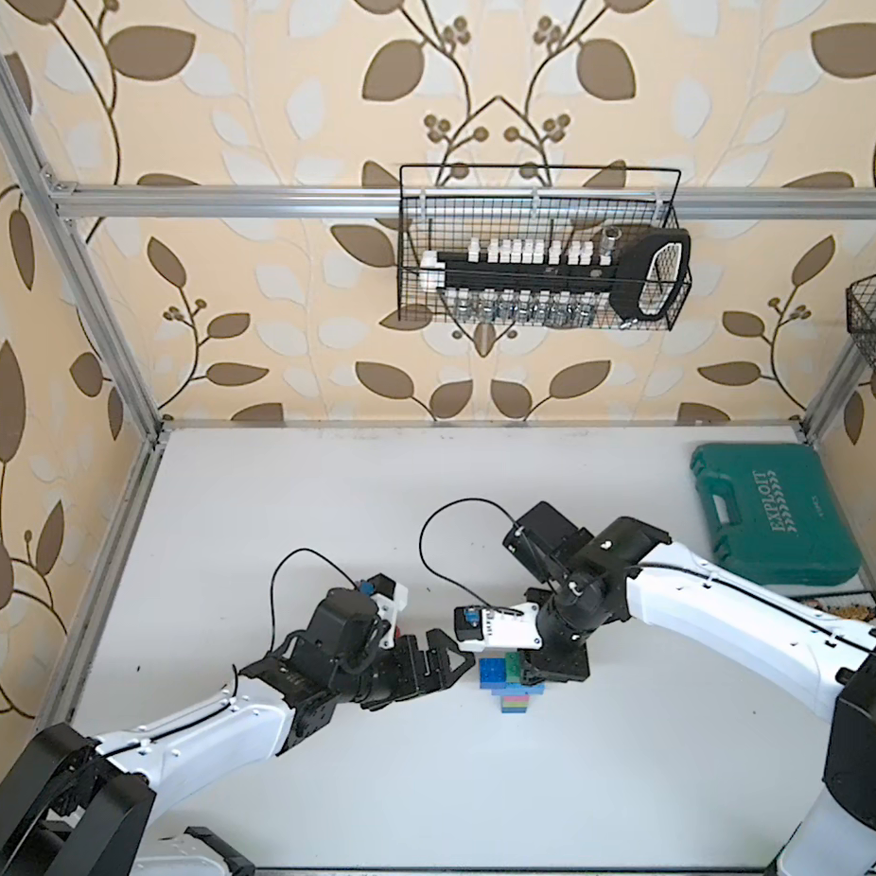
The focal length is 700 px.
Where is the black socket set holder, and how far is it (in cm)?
(633, 273), 84.9 cm
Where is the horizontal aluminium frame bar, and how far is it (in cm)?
(374, 201), 92.4 cm
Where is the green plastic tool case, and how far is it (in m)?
(776, 514), 1.037 m
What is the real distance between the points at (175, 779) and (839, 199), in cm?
103.1
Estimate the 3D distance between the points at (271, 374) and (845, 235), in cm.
90.1
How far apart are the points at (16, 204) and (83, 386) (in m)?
0.264
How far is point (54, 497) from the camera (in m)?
1.000
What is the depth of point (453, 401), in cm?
122.5
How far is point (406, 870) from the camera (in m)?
0.782
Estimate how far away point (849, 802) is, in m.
0.494
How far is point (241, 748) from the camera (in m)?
0.571
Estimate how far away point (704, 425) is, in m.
1.249
